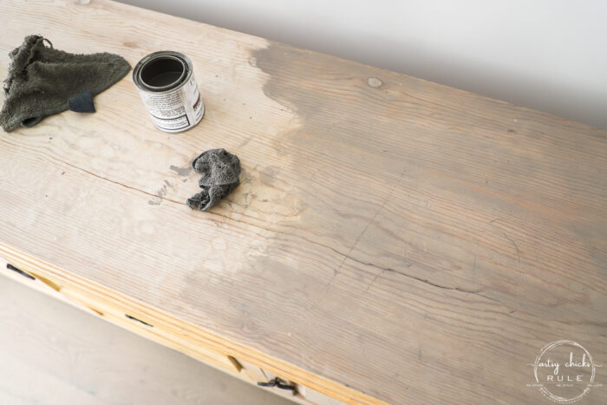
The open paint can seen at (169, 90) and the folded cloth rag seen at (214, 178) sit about 12 cm from each other.
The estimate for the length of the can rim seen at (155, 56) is 7 cm.
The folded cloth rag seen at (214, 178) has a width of 6 cm.
